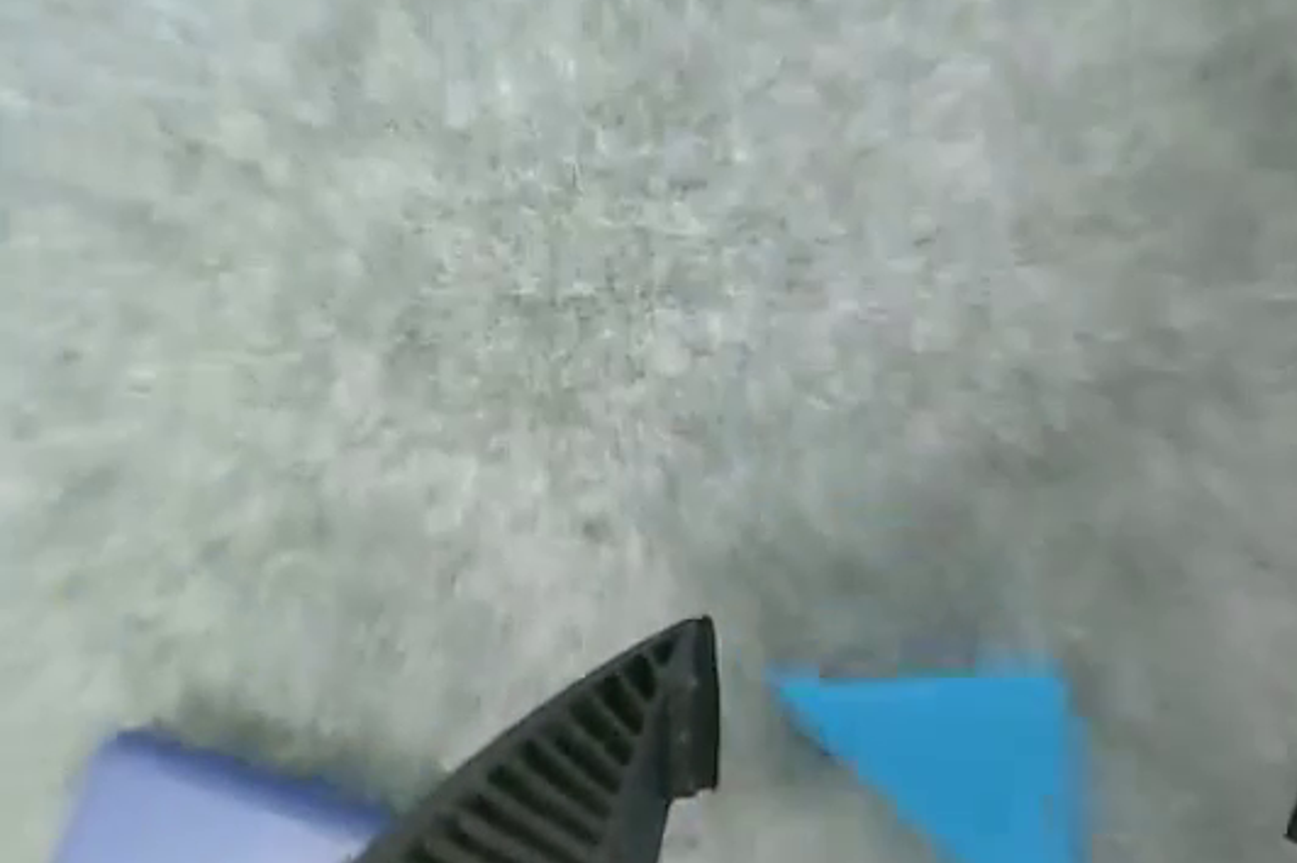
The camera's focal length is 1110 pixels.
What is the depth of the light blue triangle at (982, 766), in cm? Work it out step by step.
Actual span ≈ 2.5 cm
Edges: (921, 834), (1061, 681)
Apparent span = √((1061 - 921)² + (834 - 681)²) = 207 px
Distance from the camera = focal length × actual span / apparent span = 1110 × 2.5 / 207 = 13.4 cm
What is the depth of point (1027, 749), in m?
0.14
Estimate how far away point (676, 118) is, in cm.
14.5
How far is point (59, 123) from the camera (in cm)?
14.2
